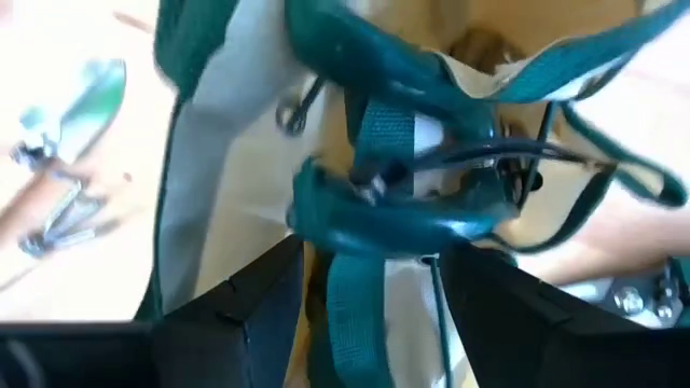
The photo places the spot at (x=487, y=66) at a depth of 17.8 centimeters.
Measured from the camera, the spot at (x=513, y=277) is 7.6 centimeters away.
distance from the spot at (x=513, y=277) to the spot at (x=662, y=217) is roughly 18.1 centimeters
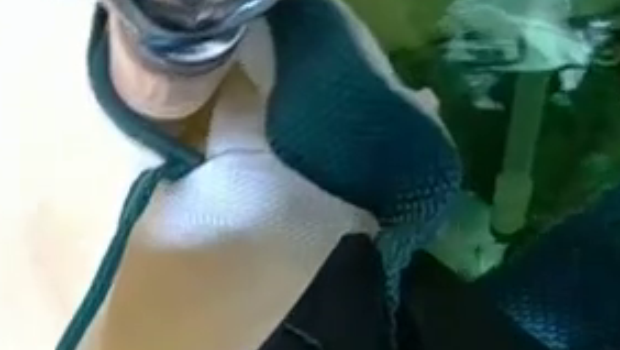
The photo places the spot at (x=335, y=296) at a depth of 8.3 centimeters.
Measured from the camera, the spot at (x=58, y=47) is 22.6 centimeters away.
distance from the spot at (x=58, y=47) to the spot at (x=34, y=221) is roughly 5.5 centimeters
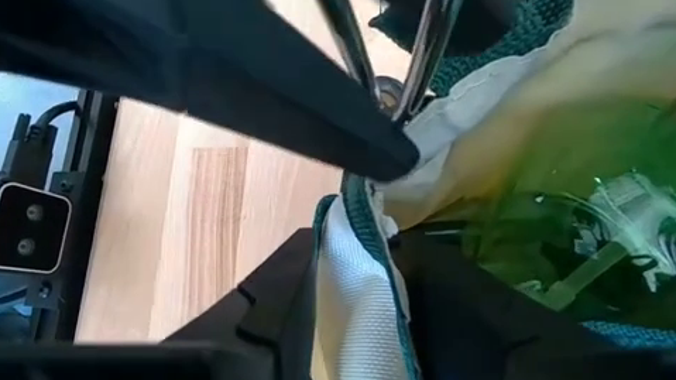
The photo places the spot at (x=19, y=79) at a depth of 30.9 centimeters.
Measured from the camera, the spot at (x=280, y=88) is 6.3 centimeters away.
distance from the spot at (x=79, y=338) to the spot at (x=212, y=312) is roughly 23.4 centimeters
